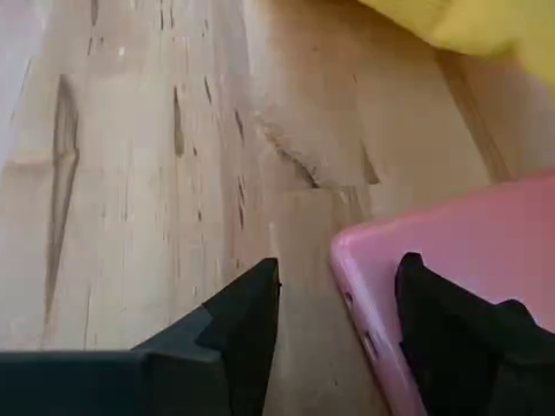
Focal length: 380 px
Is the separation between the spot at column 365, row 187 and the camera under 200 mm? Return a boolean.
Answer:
true
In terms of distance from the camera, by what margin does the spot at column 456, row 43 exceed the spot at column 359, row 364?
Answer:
30 mm
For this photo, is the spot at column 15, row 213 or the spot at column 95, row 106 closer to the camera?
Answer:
the spot at column 15, row 213
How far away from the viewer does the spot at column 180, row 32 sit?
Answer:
156 mm
